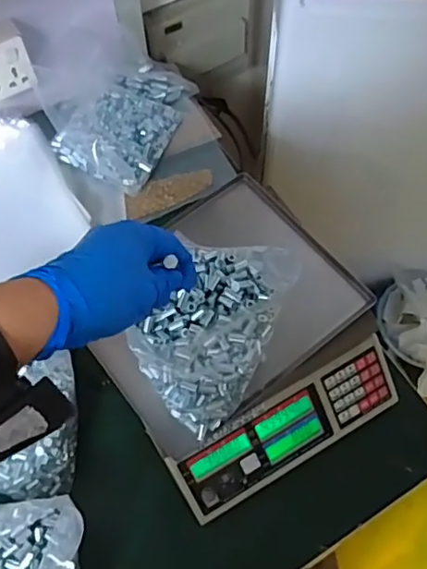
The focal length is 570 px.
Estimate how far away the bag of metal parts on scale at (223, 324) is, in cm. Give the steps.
Opposite edges: (289, 252), (197, 440)
Actual size ≈ 21.0 cm
Apparent size = √((289 - 197)² + (440 - 252)²) = 209 px
Distance = focal length · actual size / apparent size = 570 · 21.0 / 209 = 57.3 cm
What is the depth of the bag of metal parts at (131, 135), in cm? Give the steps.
Opposite edges: (153, 61), (86, 174)
Actual size ≈ 20.2 cm
Apparent size = √((153 - 86)² + (174 - 61)²) = 131 px
Distance = focal length · actual size / apparent size = 570 · 20.2 / 131 = 87.9 cm
